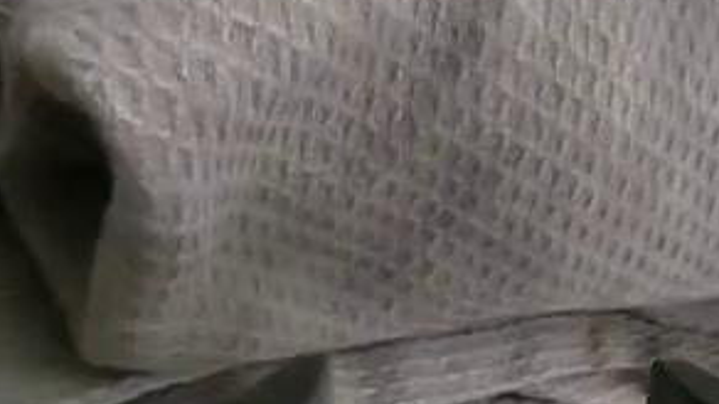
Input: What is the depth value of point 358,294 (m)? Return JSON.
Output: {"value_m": 0.111}
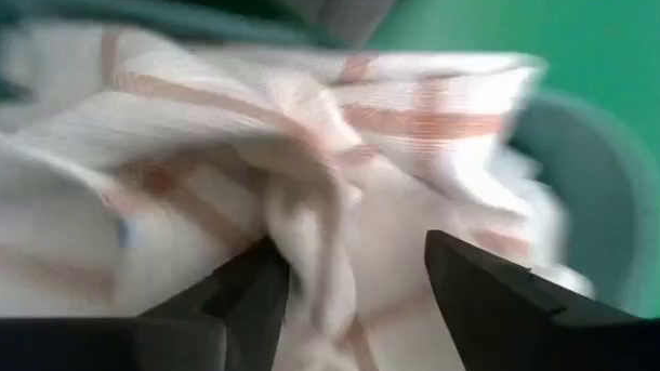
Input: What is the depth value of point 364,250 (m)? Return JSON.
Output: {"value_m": 0.102}
